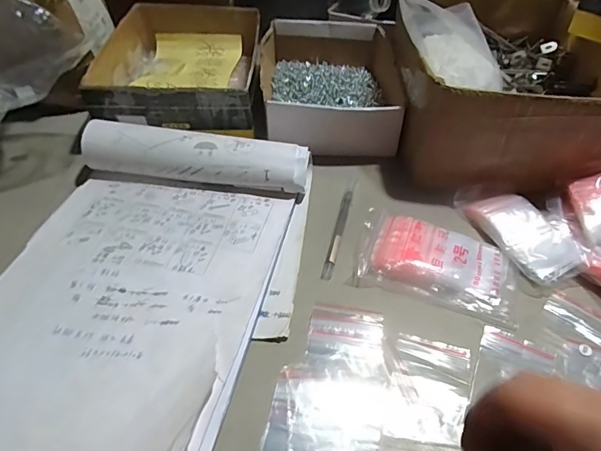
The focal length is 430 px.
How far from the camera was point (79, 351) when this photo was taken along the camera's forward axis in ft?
1.11

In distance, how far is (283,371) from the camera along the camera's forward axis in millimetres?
318

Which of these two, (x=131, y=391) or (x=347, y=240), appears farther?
(x=347, y=240)

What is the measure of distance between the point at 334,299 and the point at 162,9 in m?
0.52

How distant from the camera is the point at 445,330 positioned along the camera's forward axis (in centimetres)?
34.6

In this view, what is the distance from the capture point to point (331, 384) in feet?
1.02

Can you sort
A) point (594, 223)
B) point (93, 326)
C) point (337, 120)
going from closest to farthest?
1. point (93, 326)
2. point (594, 223)
3. point (337, 120)

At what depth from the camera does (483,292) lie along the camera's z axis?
0.36 metres

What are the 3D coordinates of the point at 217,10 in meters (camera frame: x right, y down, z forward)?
(-0.114, -0.307, 0.645)

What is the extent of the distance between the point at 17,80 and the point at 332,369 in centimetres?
41.7

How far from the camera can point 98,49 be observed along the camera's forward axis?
0.56m

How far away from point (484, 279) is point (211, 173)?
283 mm

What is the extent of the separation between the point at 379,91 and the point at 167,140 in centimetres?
30.3

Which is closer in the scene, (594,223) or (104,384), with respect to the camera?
(104,384)

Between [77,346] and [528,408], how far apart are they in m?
0.31

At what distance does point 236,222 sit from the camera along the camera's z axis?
1.396 ft

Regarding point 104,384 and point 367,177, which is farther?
point 367,177

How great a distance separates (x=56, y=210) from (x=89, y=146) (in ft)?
0.23

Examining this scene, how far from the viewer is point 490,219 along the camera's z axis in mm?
420

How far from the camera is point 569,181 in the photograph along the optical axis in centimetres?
44.4

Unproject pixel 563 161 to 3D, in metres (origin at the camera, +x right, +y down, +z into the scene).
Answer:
(0.282, -0.069, 0.431)

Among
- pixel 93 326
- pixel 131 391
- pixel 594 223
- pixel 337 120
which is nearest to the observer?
pixel 131 391

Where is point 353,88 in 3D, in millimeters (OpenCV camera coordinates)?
(76, -191, 600)
